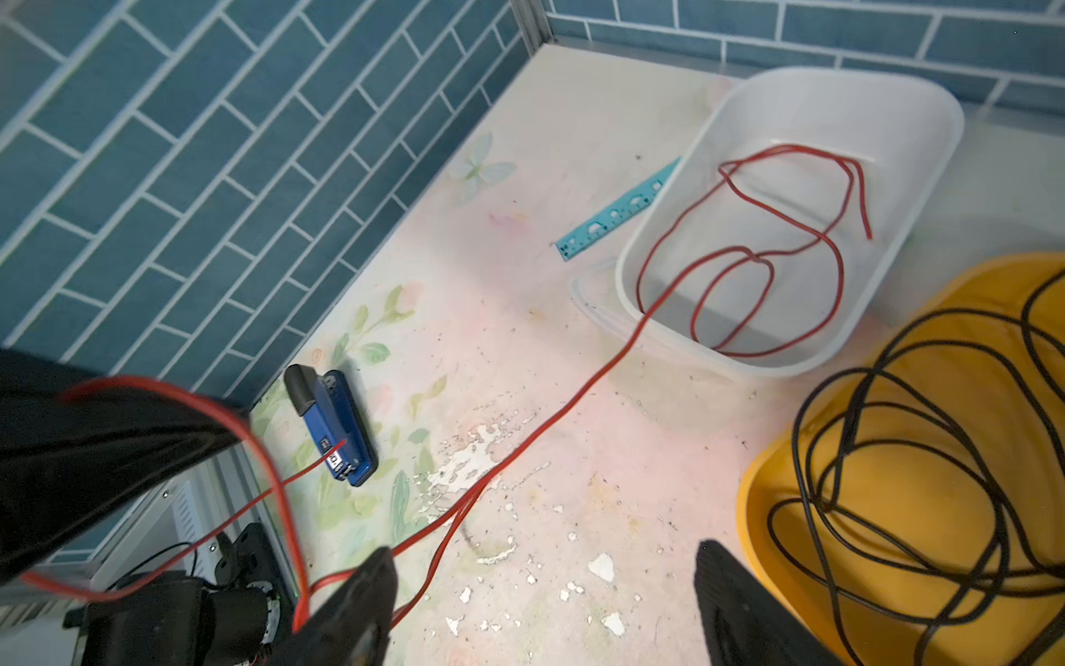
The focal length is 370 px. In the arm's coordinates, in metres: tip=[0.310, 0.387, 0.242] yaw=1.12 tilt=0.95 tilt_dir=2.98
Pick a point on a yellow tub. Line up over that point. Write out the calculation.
Yellow tub: at (904, 489)
Going straight down, the gripper lands at: (652, 542)
Offset right in the image ≈ 0.164 m
Offset up in the image ≈ 0.027 m
Image right, in the arm's axes = (cos(yaw), sin(yaw)) = (cos(1.12), sin(1.12)) = (0.436, 0.900)
Image up, in the arm's axes = (-sin(yaw), cos(yaw)) = (-0.900, 0.436)
Move = offset right × image right + offset up × image up = 0.164 × (0.436, 0.900) + 0.027 × (-0.900, 0.436) = (0.047, 0.159) m
New position = tip + move = (0.310, 0.387) + (0.047, 0.159) = (0.357, 0.546) m
Length of the move = √(0.047² + 0.159²) = 0.166 m
Lined up before the move (within 0.02 m)? 0.166 ≥ 0.02, so no
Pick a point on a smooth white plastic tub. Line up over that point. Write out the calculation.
Smooth white plastic tub: at (889, 121)
Going straight down, the gripper lands at: (652, 542)
Offset right in the image ≈ 0.225 m
Offset up in the image ≈ 0.282 m
Image right, in the arm's axes = (cos(yaw), sin(yaw)) = (cos(1.12), sin(1.12)) = (0.436, 0.900)
Image up, in the arm's axes = (-sin(yaw), cos(yaw)) = (-0.900, 0.436)
Move = offset right × image right + offset up × image up = 0.225 × (0.436, 0.900) + 0.282 × (-0.900, 0.436) = (-0.156, 0.325) m
New position = tip + move = (0.310, 0.387) + (-0.156, 0.325) = (0.154, 0.712) m
Length of the move = √((-0.156)² + 0.325²) = 0.361 m
Lined up before the move (within 0.02 m)? 0.361 ≥ 0.02, so no
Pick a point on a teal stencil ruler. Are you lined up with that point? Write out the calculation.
Teal stencil ruler: at (630, 204)
Going straight down, the gripper lands at: (652, 542)
Offset right in the image ≈ 0.018 m, after correcting for the viewing angle (in raw pixels, the point is left of the landing spot)
Offset up in the image ≈ 0.310 m
Image right, in the arm's axes = (cos(yaw), sin(yaw)) = (cos(1.12), sin(1.12)) = (0.436, 0.900)
Image up, in the arm's axes = (-sin(yaw), cos(yaw)) = (-0.900, 0.436)
Move = offset right × image right + offset up × image up = 0.018 × (0.436, 0.900) + 0.310 × (-0.900, 0.436) = (-0.271, 0.151) m
New position = tip + move = (0.310, 0.387) + (-0.271, 0.151) = (0.039, 0.538) m
Length of the move = √((-0.271)² + 0.151²) = 0.310 m
Lined up (within 0.02 m)? 0.310 ≥ 0.02, so no
